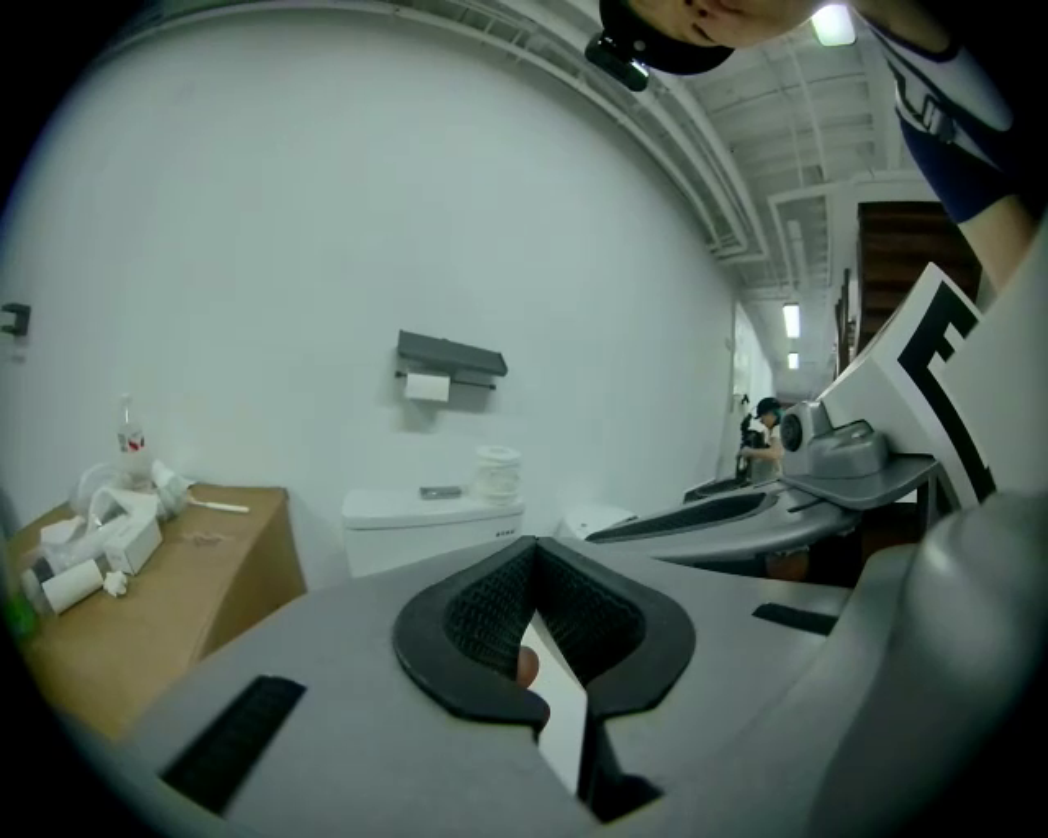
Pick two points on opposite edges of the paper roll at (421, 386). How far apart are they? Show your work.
True size: about 10.8 cm
Edges: (405, 385), (449, 389)
Size in the image = sqrt((449 - 405)^2 + (389 - 385)^2) = 44 px
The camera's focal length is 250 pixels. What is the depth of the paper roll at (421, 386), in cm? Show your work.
Distance = focal length * true size / size in the image = 250 * 10.8 / 44 = 61.4 cm
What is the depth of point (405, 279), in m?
0.561
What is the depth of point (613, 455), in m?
1.114
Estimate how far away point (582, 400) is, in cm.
95.7
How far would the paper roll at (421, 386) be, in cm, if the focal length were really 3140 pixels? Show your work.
Distance = focal length * true size / size in the image = 3140 * 10.8 / 44 = 770.7 cm
